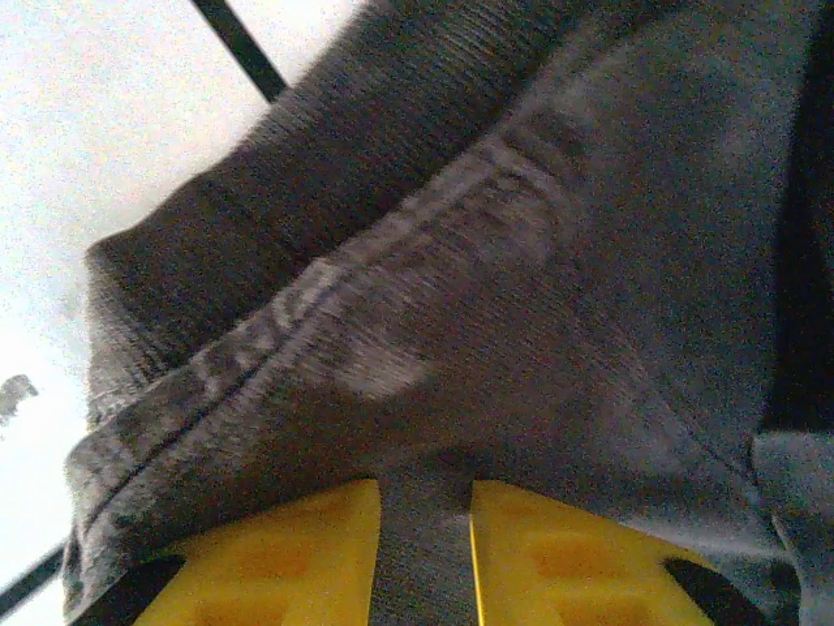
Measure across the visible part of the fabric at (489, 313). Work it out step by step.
Physical size ≈ 13.1 cm
Opposite edges: (90, 313), (776, 313)
Size in pixels = 776 - 90 = 686 px
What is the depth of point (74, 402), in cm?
8.1
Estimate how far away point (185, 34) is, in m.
0.073
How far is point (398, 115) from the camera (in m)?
0.081
